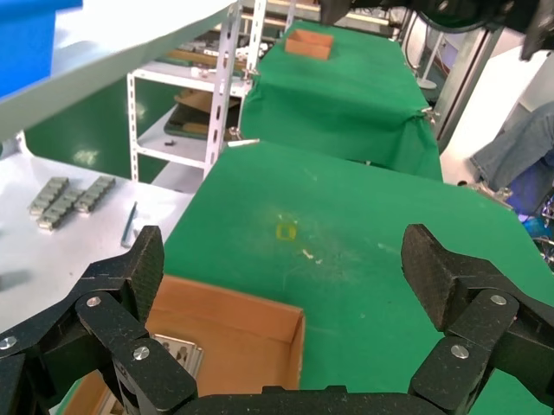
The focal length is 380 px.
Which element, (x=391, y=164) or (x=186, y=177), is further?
(x=186, y=177)

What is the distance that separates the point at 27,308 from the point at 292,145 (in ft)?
3.343

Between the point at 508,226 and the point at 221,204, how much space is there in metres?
0.546

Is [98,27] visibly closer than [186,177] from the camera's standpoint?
Yes

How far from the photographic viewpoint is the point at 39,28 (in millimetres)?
200

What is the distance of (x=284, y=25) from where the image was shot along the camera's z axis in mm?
2420

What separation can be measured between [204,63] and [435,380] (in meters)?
1.640

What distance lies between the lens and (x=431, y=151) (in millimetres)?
1287

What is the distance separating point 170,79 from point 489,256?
47.78 inches

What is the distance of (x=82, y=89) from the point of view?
0.261 metres

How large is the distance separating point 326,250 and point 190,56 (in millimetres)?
1243

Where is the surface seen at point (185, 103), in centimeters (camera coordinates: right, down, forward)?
(-48.3, -54.9, 196.3)

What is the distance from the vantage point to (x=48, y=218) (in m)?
0.664

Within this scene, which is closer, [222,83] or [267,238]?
[267,238]

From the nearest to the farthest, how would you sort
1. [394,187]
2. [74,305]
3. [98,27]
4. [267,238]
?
[74,305], [98,27], [267,238], [394,187]

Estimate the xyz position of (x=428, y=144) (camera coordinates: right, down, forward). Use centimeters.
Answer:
(50.3, -20.9, 128.5)

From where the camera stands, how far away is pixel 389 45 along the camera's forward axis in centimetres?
193.4

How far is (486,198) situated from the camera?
32.18 inches

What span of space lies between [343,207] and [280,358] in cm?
33.8

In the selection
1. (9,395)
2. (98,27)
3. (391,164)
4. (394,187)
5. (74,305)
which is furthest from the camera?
(391,164)

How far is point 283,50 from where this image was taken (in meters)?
1.523

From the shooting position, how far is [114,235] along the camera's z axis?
0.685 metres

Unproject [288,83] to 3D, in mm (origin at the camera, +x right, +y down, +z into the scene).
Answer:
(36, -411, 1254)
